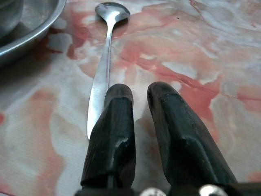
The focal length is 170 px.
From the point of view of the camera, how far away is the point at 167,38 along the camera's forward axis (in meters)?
0.187

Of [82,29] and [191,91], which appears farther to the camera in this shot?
[82,29]

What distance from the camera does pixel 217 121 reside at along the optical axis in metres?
0.122

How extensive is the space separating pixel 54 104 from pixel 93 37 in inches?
3.41

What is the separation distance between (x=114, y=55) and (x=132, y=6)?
0.381 ft

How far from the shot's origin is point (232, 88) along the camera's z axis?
14.8 centimetres

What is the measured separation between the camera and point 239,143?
0.113 meters

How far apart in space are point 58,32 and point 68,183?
139 mm

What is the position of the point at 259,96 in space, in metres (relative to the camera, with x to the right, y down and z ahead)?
(0.114, 0.000, 0.145)

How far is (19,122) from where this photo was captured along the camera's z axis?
103 millimetres

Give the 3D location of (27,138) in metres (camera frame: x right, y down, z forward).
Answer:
(-0.061, 0.024, 0.097)

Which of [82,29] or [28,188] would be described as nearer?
[28,188]

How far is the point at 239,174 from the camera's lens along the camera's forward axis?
10.0cm

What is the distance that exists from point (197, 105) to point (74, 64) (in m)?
0.106

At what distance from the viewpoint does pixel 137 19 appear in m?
0.206

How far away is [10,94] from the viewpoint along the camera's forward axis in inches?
4.47

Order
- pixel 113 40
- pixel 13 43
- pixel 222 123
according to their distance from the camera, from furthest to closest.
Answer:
pixel 113 40 > pixel 222 123 > pixel 13 43
